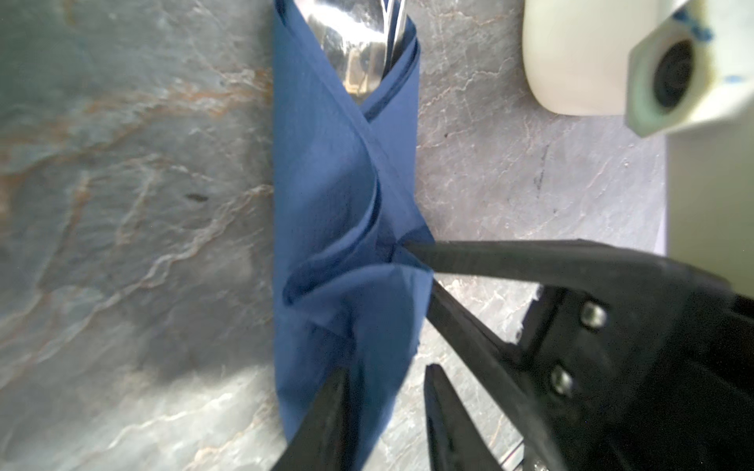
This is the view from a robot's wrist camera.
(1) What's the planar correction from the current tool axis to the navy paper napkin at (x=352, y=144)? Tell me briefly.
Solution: Go 0.009 m to the left and 0.071 m up.
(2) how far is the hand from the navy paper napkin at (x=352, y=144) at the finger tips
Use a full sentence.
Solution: The navy paper napkin at (x=352, y=144) is located 0.081 m from the end effector's fingertips.
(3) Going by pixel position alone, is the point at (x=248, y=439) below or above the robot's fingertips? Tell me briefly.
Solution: The point at (x=248, y=439) appears below the robot's fingertips in the image.
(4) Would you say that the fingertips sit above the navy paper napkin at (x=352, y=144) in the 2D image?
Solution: No.
